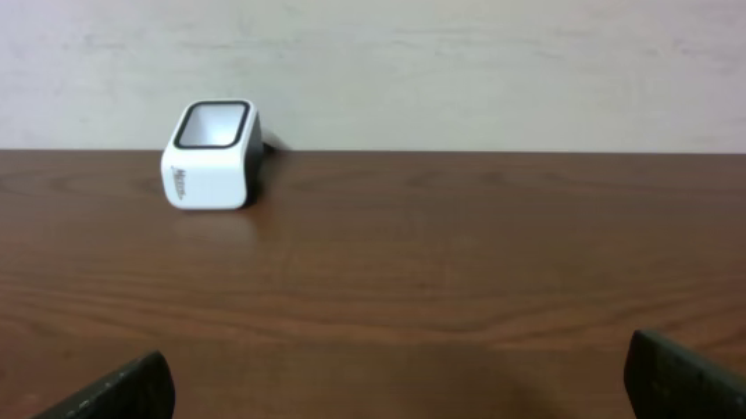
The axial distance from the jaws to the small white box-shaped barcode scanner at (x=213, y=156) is 14.7 inches.
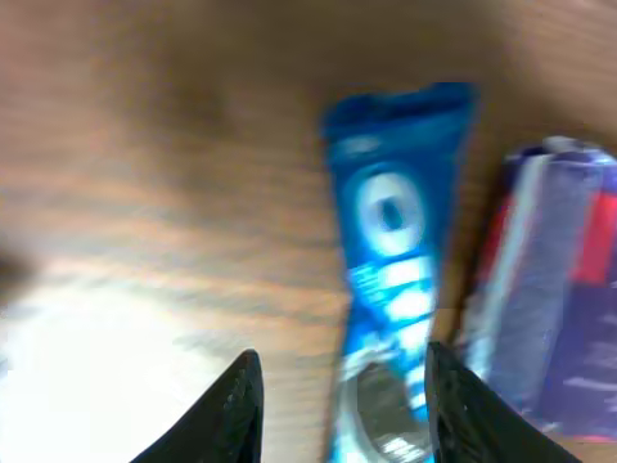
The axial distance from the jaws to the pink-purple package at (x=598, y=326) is 2.8 inches.
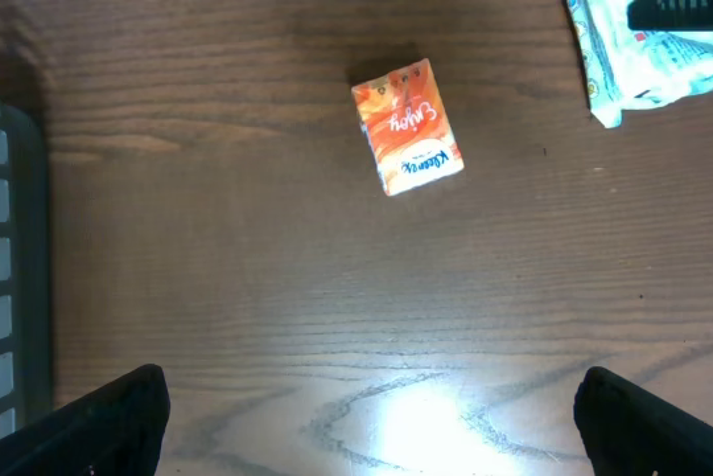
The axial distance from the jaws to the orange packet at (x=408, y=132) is 7.9 inches.
